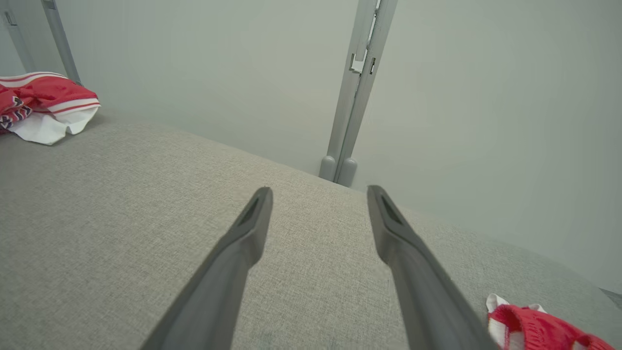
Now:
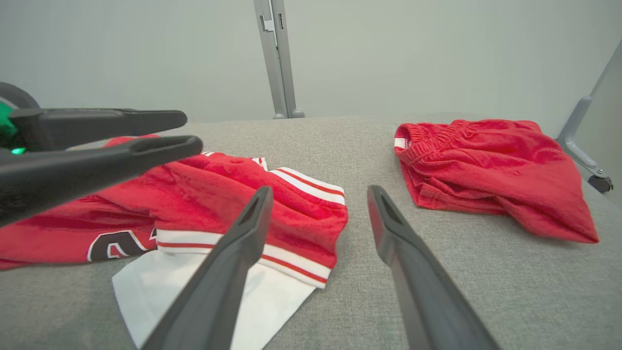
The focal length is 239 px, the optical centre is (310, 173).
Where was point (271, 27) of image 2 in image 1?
[358, 68]
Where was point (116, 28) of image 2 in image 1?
[200, 15]
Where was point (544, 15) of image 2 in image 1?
out of view
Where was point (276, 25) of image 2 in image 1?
[365, 69]
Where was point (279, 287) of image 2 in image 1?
out of view
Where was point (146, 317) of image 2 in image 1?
out of view
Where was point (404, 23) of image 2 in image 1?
[514, 116]
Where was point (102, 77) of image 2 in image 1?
[169, 57]
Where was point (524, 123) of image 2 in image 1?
out of view
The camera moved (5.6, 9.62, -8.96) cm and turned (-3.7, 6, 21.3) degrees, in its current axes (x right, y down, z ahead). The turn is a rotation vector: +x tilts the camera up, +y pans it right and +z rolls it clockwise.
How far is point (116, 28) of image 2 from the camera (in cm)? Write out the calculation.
In image 1: (200, 15)
Lens distortion: too large to triangulate
Estimated depth ~ 60.2 cm
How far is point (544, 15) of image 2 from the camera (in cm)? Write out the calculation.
In image 1: out of view, so can't triangulate
Estimated depth ~ 56.8 cm
